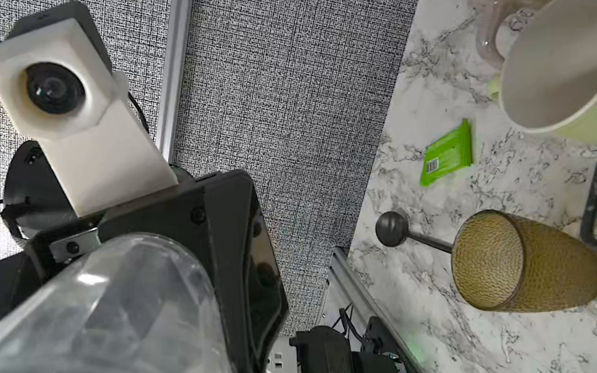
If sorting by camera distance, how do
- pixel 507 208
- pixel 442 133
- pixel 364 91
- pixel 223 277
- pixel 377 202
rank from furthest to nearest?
pixel 364 91 → pixel 377 202 → pixel 442 133 → pixel 507 208 → pixel 223 277

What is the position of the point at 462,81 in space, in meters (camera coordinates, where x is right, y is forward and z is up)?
(0.199, 0.512, 0.122)

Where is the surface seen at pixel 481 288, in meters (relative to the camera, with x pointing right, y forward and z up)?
(0.139, 0.317, -0.075)

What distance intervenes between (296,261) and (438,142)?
0.402 metres

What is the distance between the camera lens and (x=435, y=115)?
555 millimetres

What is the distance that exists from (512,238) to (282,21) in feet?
1.730

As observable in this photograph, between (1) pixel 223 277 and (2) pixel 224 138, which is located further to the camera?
(2) pixel 224 138

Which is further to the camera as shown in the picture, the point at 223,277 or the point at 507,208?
the point at 507,208

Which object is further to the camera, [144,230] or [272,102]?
[272,102]

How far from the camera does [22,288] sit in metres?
0.120

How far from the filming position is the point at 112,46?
0.615m

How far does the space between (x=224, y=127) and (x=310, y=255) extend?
316 mm

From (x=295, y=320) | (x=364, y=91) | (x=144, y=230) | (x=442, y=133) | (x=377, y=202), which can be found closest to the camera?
(x=144, y=230)

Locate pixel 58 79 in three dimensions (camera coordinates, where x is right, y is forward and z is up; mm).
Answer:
(-88, 123, 37)

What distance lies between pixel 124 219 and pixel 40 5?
0.640m

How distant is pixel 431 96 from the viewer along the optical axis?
570mm

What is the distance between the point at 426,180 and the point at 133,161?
1.470 feet

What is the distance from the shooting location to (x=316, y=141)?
0.750 metres

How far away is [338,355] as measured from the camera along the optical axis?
46.1cm

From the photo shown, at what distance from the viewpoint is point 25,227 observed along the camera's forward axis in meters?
0.205

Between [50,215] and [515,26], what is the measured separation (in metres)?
0.483

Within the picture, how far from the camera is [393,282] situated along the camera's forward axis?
1.916 feet

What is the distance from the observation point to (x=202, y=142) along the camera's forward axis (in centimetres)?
70.0
